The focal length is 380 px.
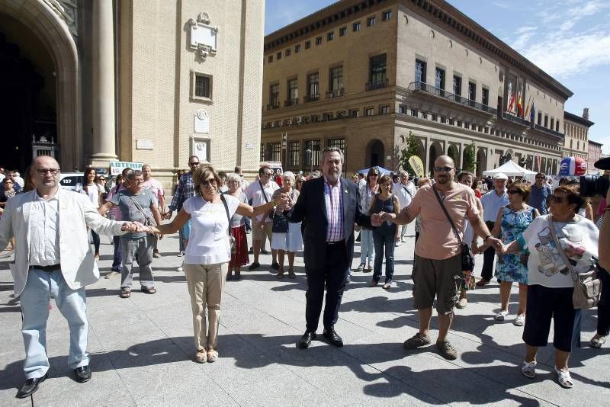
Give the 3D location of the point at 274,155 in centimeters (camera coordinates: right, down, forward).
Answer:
(-435, -689, 5456)

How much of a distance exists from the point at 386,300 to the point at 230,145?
1678 cm

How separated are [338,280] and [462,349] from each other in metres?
1.60

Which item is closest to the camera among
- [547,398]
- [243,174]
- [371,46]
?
[547,398]

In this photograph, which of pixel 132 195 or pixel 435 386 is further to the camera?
pixel 132 195

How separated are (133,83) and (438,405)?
18.2m

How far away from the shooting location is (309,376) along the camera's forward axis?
3.61 m

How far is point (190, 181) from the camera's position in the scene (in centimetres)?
775

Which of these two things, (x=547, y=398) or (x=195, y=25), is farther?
(x=195, y=25)

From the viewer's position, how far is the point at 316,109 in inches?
1863

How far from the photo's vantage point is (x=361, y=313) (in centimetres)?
533

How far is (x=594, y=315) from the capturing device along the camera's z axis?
5574 mm

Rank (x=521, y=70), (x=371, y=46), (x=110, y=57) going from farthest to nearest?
1. (x=521, y=70)
2. (x=371, y=46)
3. (x=110, y=57)

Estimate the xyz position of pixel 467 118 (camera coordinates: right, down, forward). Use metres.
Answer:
(21.04, -10.99, 48.78)

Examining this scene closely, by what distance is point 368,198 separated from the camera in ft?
28.9

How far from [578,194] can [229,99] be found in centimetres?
1924

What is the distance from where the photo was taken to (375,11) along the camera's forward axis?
132 ft

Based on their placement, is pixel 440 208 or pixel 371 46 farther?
pixel 371 46

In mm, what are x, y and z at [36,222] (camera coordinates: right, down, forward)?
(-2322, 161, 3262)

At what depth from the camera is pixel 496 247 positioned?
4039mm

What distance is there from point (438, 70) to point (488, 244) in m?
46.3

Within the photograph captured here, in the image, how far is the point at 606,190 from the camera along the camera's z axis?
3418 millimetres

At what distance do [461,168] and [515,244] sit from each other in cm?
4693
